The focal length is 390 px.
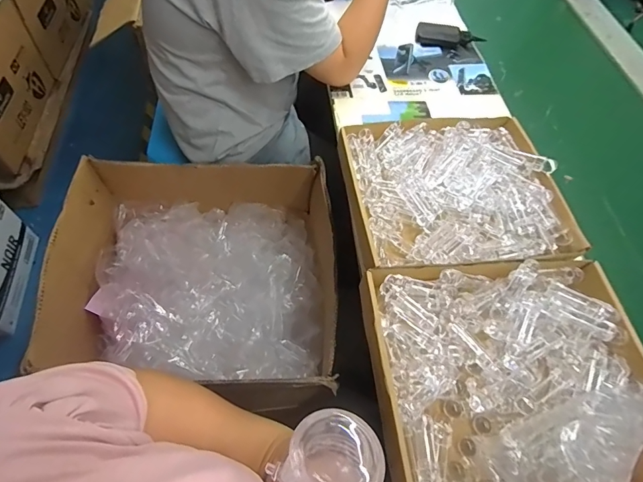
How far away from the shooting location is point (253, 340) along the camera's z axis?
2.493 feet

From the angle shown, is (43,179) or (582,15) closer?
(582,15)

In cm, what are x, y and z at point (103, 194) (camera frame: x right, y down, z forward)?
(-48.2, -10.4, 81.8)

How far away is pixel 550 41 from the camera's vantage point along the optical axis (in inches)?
37.40

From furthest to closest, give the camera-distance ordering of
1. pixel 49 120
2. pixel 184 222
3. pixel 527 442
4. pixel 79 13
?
pixel 79 13
pixel 49 120
pixel 184 222
pixel 527 442

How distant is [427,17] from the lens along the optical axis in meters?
0.91

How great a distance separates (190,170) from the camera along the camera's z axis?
31.04 inches

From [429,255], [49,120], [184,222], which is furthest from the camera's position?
[49,120]

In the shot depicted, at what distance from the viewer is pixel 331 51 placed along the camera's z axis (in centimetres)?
70.3

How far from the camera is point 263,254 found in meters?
0.98

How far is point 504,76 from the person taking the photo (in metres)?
0.89

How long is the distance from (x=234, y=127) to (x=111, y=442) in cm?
70.4

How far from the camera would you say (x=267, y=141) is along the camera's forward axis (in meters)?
0.90

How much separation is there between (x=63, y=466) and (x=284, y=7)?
647 millimetres

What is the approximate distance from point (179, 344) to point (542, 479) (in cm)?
54.9

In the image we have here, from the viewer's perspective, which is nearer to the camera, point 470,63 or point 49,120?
point 470,63

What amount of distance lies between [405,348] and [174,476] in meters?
0.32

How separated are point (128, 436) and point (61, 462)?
0.214ft

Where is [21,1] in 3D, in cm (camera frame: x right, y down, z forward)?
(-114.8, -91.9, 136.0)

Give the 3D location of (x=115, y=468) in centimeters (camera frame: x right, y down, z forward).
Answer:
(-13.5, 14.9, 24.7)

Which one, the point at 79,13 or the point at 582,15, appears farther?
the point at 79,13

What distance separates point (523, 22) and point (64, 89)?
1769 mm

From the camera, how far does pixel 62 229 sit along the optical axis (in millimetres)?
690
